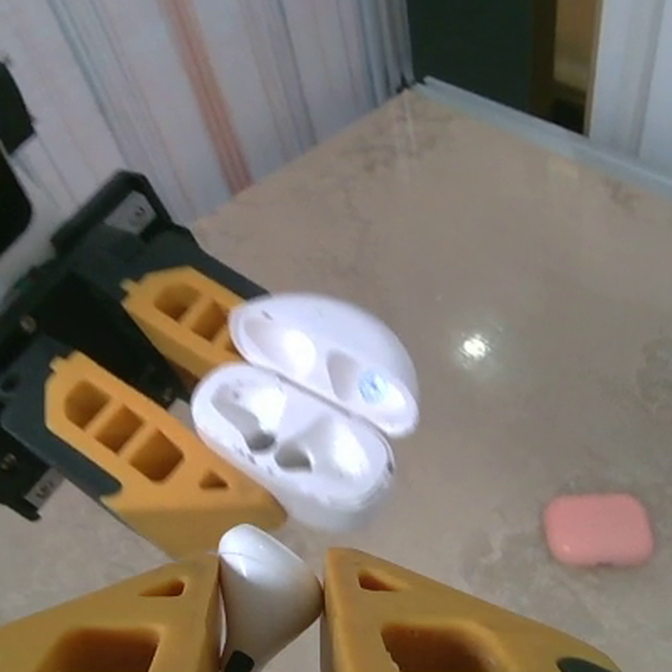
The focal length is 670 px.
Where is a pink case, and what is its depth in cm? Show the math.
Position in the image: (597, 529)
Edge pixels: (598, 494), (598, 566)
Size in the image = 566 - 494 = 72 px
Physical size ≈ 4.5 cm
Distance = focal length * physical size / size in the image = 670 * 4.5 / 72 = 41.9 cm
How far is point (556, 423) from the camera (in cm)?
48.3
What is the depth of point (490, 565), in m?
0.430
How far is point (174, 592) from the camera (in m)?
0.081
